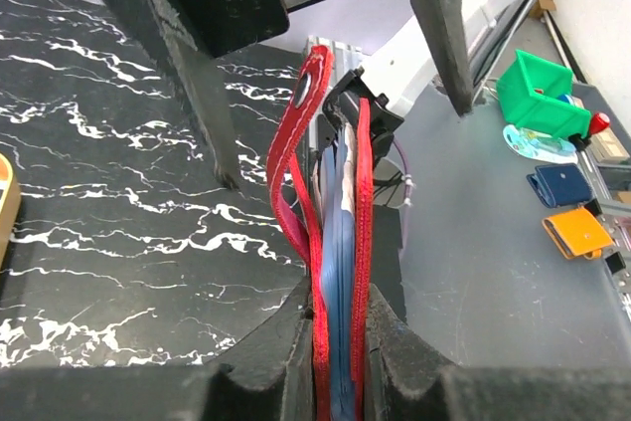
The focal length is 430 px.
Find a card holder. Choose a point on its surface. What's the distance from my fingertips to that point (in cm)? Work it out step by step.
Where the fingertips would meet: pixel (340, 288), depth ≈ 14.9 cm
Card holder: pixel (575, 230), depth ≈ 68.1 cm
Ahead = object depth - fingertip depth = 68.1 - 14.9 = 53.2 cm
Right of the fingertips ≈ 36.7 cm
Down from the fingertips ≈ -2.8 cm
Straight-line distance = √(ahead² + right² + down²) = √(53.2² + 36.7² + (-2.8)²) = 64.7 cm
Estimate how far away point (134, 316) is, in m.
0.418
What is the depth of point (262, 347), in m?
0.086
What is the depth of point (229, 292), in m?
0.462
